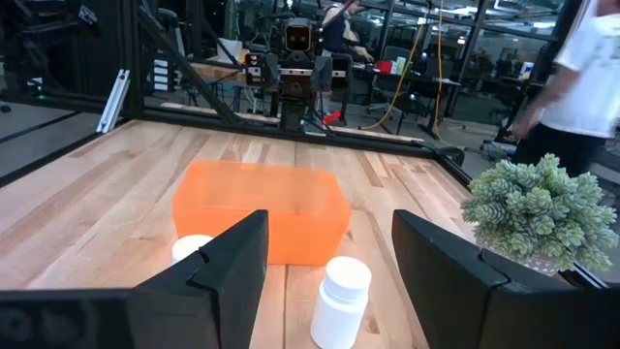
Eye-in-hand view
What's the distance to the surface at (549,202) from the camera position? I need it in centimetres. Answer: around 31.0 cm
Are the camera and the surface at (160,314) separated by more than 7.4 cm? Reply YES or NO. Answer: NO
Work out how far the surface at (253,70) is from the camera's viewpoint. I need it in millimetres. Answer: around 549 mm
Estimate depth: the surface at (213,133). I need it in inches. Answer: around 28.1 in
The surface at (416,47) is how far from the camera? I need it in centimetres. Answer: around 373.6 cm
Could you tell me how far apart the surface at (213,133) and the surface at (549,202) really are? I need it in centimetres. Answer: around 61.9 cm
